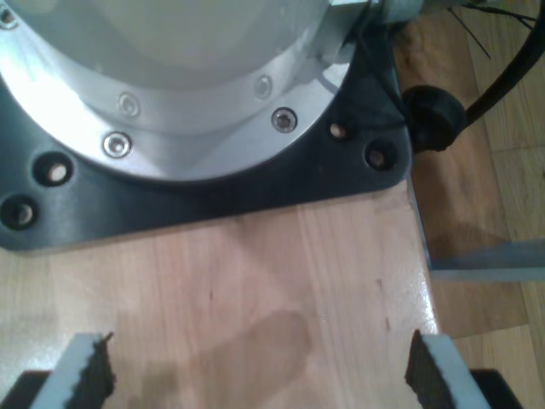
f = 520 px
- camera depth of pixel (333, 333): 18.2 centimeters.
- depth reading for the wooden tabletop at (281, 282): 18.2 centimeters.
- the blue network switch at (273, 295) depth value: Blue network switch not visible.
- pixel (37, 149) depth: 16.8 centimeters.
